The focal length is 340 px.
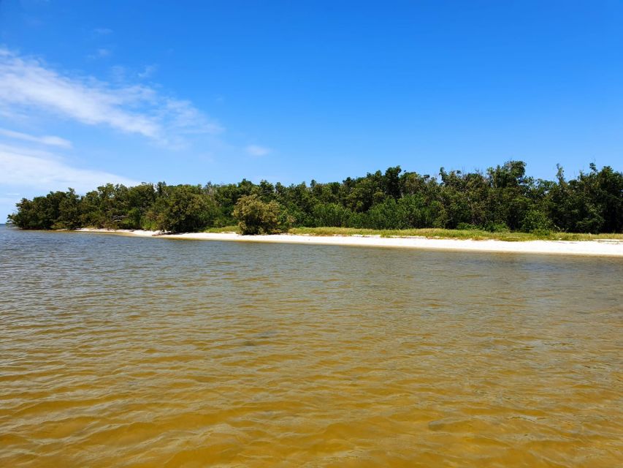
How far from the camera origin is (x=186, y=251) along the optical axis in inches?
1435

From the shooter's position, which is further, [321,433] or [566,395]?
[566,395]

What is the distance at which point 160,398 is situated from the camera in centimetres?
543

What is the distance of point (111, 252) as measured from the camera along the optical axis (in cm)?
3316

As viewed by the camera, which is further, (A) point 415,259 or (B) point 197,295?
(A) point 415,259

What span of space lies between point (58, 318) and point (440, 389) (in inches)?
404

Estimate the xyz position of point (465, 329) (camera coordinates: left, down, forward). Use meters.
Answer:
(-4.17, 2.58, 9.31)

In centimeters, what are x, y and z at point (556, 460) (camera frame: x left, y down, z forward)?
(-291, 268, 408)

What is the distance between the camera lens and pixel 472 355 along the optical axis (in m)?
7.40

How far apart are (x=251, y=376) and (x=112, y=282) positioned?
1285 cm

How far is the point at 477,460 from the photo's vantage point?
13.3ft

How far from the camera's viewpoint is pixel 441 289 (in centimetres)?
1550

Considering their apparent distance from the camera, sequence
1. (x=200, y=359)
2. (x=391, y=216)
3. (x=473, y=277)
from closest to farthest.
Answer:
(x=200, y=359) → (x=473, y=277) → (x=391, y=216)

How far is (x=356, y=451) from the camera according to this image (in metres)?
4.18

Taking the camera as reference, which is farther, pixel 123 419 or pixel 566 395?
pixel 566 395

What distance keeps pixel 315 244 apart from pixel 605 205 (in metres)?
44.2

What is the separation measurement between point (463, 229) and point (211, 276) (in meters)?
50.8

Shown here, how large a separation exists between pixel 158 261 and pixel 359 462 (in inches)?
1006

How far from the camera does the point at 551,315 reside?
1089 centimetres

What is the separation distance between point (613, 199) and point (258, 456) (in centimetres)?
6657

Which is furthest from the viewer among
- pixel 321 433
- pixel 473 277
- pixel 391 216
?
pixel 391 216

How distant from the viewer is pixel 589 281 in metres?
18.5

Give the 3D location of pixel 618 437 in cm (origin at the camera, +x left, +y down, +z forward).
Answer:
(-407, 270, 456)
